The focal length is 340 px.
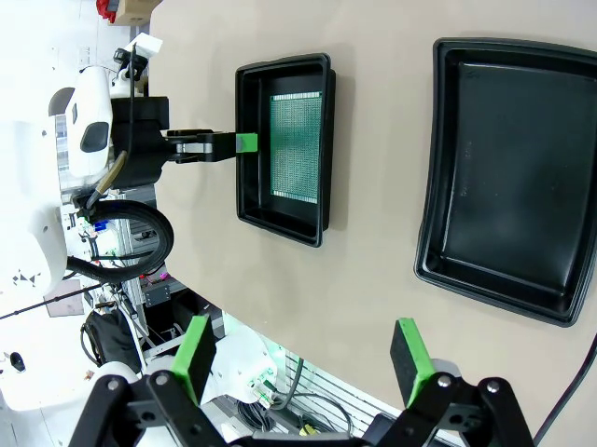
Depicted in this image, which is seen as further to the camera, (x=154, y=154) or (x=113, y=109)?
(x=154, y=154)

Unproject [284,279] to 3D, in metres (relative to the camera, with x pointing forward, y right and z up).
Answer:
(0.432, -0.017, -0.062)

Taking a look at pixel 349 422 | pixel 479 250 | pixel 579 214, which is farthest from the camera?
pixel 349 422

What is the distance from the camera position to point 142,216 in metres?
0.325

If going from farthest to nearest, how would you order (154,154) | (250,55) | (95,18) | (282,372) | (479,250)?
(95,18)
(282,372)
(250,55)
(154,154)
(479,250)

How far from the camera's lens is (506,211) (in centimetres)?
22.3

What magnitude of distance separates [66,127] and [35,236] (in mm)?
93

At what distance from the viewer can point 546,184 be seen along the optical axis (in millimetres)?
195

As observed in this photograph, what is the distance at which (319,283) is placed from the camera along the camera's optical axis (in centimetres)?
39.0

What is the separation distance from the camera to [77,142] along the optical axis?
0.709 ft

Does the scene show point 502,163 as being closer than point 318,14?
Yes

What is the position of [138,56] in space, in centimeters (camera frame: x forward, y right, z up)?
(25.2, -14.7, 16.2)

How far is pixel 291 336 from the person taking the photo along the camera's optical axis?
1.484ft

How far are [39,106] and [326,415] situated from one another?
3.170 m

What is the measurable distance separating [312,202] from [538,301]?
0.248m

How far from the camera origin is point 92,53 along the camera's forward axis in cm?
235.8

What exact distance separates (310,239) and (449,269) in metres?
0.145

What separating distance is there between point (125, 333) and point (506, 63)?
1870 mm

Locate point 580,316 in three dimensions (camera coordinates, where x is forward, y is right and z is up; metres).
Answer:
(0.190, 0.224, -0.066)

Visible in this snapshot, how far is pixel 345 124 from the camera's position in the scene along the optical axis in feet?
1.026

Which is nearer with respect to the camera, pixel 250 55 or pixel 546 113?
pixel 546 113

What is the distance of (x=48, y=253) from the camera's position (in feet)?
0.749

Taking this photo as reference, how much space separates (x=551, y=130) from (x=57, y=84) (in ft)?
10.985
